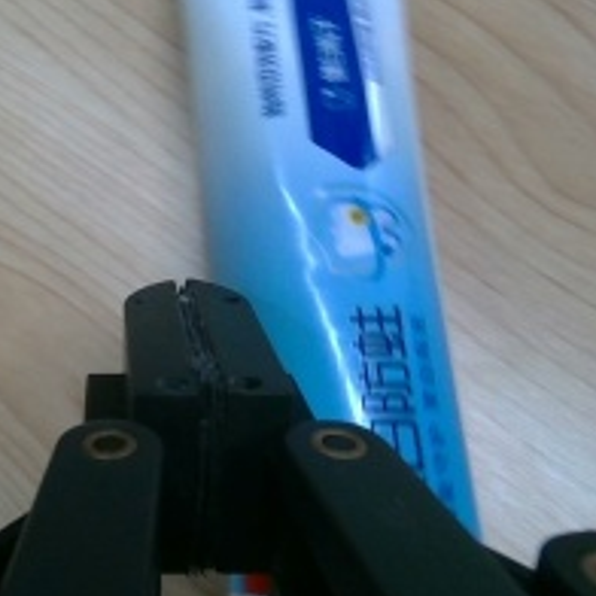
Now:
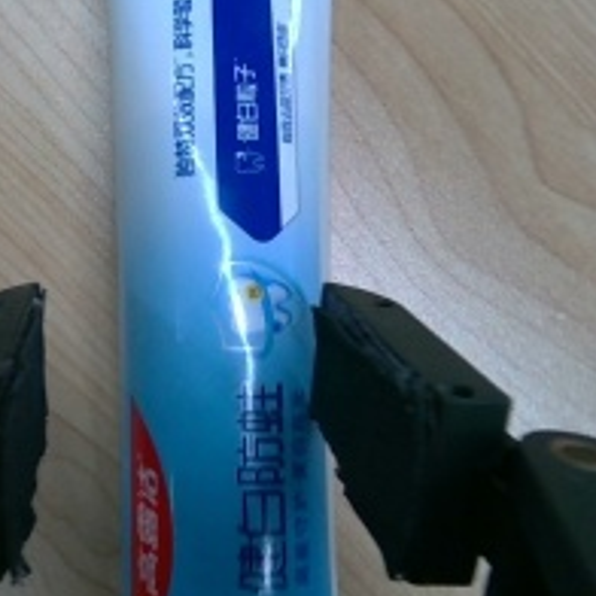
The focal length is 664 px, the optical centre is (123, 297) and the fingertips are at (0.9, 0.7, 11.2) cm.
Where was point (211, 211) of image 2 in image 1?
[305, 145]
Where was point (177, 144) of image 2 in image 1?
[264, 89]
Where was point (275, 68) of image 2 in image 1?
[357, 19]
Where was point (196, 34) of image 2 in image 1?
out of view
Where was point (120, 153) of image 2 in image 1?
[204, 112]
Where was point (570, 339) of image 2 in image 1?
out of view
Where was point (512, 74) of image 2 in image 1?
[587, 25]
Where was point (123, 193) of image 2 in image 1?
[213, 144]
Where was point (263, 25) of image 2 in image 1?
out of view
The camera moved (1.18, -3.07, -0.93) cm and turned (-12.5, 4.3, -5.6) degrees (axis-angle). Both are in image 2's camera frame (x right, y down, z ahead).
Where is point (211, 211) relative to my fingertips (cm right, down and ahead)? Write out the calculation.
In image 1: (305, 145)
Lens distortion: small
Corrected for the turn = (305, 145) rotated by (12.5, -4.3, 5.6) degrees = (286, 5)
Parallax in y = 5 - 211 = -206 px
Pixels from centre = 5 - 297 = -292 px
Depth = (focal length * move down - pixels from centre * move ahead) / parallax = (664 * (-3.07) - (-292) * (-0.93)) / (-206) = (-2038.48 - 271.56) / (-206) = -2310.04 / (-206) = 11.2 cm
Right of the camera = (x - centre x) * depth / focal length = (211 - 123) * 11.2 / 664 = 1.5 cm
Down from the camera = (y - centre y) * depth / focal length = (211 - 297) * 11.2 / 664 = -1.5 cm
From the fingertips = (right, down, depth) - fingertips = (1.5, -1.5, 11.2) - (0.9, 0.7, 11.2) = (0.6, -2.2, 0.0) cm
Is that point where the fingertips would close? no
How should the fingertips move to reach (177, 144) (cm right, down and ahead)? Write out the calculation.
In image 1: (264, 89)
Lens distortion: small
Corrected for the turn = (264, 89) rotated by (12.5, -4.3, 5.6) degrees = (252, -66)
Parallax in y = -66 - 144 = -210 px
Pixels from centre = -66 - 297 = -363 px
Depth = (focal length * move down - pixels from centre * move ahead) / parallax = (664 * (-3.07) - (-363) * (-0.93)) / (-210) = (-2038.48 - 337.59) / (-210) = -2376.07 / (-210) = 11.3 cm
Right of the camera = (x - centre x) * depth / focal length = (177 - 123) * 11.3 / 664 = 0.9 cm
Down from the camera = (y - centre y) * depth / focal length = (144 - 297) * 11.3 / 664 = -2.6 cm
From the fingertips = (right, down, depth) - fingertips = (0.9, -2.6, 11.3) - (0.9, 0.7, 11.2) = (0.0, -3.3, 0.1) cm
Is that point where the fingertips would close? no
